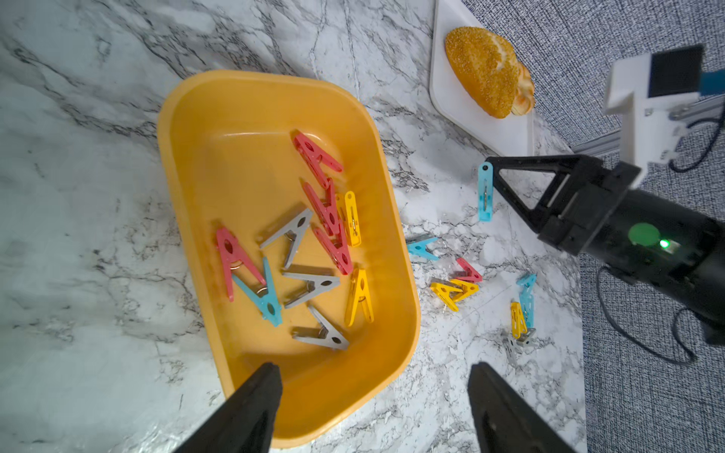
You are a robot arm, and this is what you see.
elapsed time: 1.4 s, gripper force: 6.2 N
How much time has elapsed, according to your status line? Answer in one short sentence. The elapsed time is 1.4 s.
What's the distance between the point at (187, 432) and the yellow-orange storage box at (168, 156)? Approx. 182 millimeters.
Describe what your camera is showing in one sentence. A black robot gripper holds a teal clothespin over a marbled surface, beside a yellow-orange bin with colourful clothespins in it and more scattered nearby.
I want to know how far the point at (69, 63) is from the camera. Approx. 171 millimeters.
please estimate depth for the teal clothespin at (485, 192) Approx. 255 millimeters.
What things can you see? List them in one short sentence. I can see a yellow-orange bin, clothespins in several colours, a bread-like item on a white tray, a marbled surface and a black robot gripper.
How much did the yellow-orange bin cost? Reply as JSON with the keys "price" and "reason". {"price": null, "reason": "I can't tell what the bin cost from a photo."}
